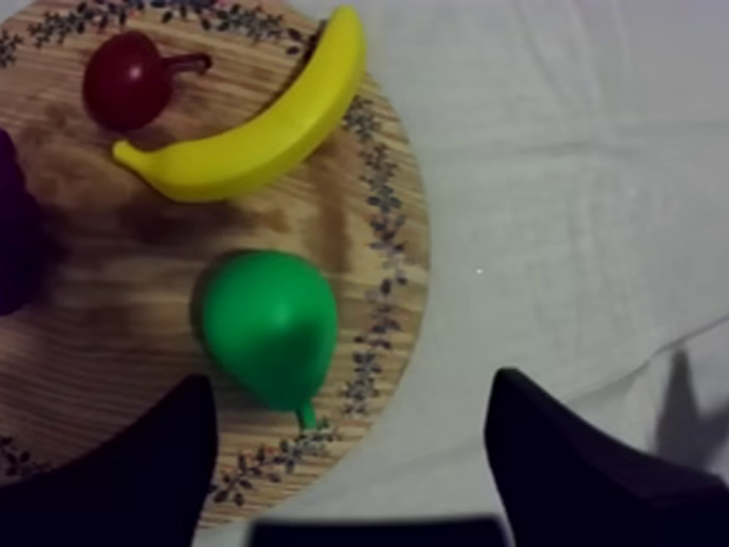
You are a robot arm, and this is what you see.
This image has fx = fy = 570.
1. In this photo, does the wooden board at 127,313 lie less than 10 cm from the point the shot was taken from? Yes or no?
no
